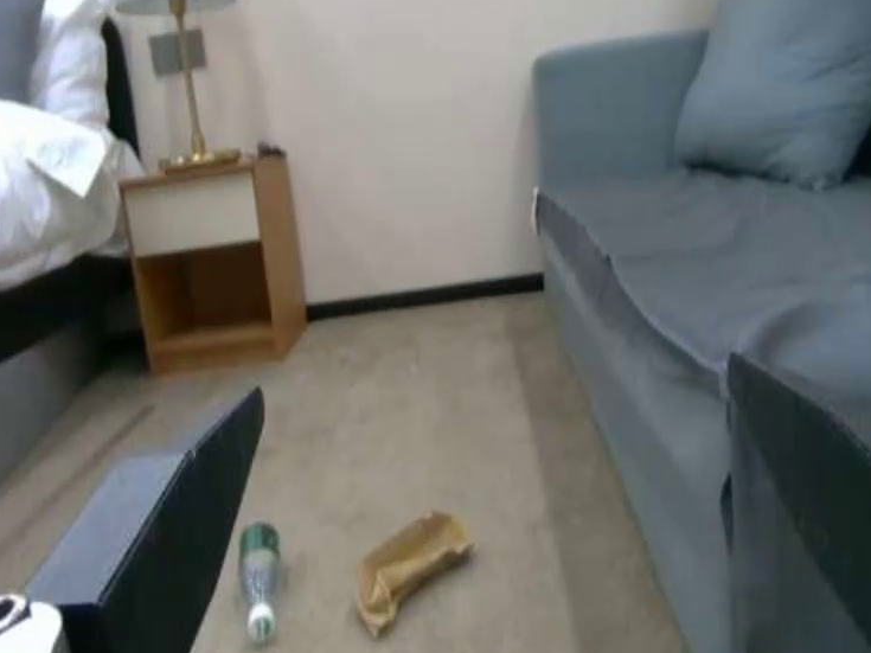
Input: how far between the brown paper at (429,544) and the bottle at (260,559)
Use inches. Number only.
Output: 9.2
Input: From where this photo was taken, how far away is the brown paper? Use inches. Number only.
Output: 31.9
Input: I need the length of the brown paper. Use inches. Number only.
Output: 6.7
